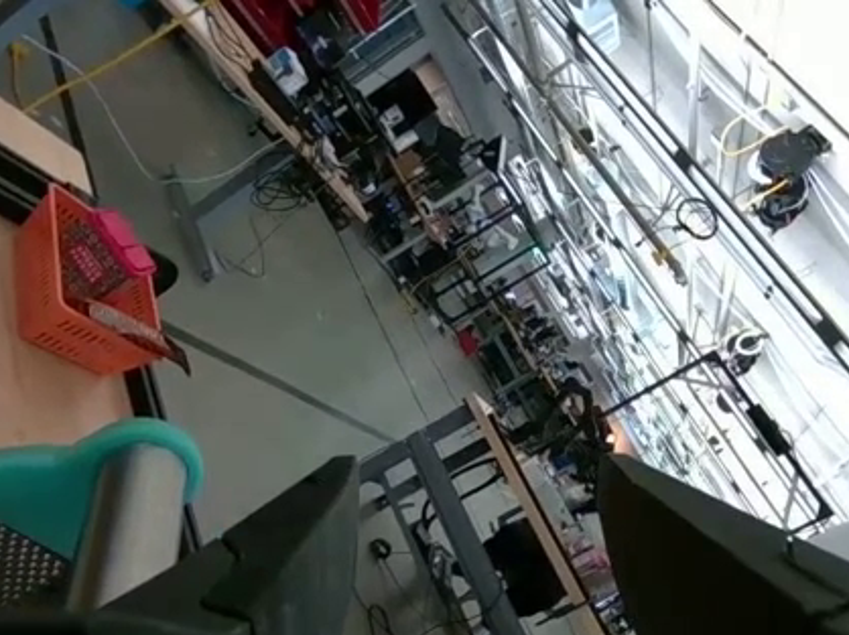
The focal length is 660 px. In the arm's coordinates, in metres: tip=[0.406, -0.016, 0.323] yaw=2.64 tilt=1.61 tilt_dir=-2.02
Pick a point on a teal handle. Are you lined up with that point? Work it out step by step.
Teal handle: pixel (27, 498)
Where the gripper would land, going straight down: below the image
Offset right in the image ≈ -0.038 m
Offset up in the image ≈ 0.068 m
Image right, in the arm's axes = (cos(yaw), sin(yaw)) = (cos(2.64), sin(2.64)) = (-0.877, 0.481)
Image up, in the arm's axes = (-sin(yaw), cos(yaw)) = (-0.481, -0.877)
Move = offset right × image right + offset up × image up = -0.038 × (-0.877, 0.481) + 0.068 × (-0.481, -0.877) = (0.001, -0.078) m
New position = tip + move = (0.406, -0.016) + (0.001, -0.078) = (0.407, -0.094) m
Distance to move = √(0.001² + (-0.078)²) = 0.078 m
Lined up (within 0.02 m)? 0.078 ≥ 0.02, so no
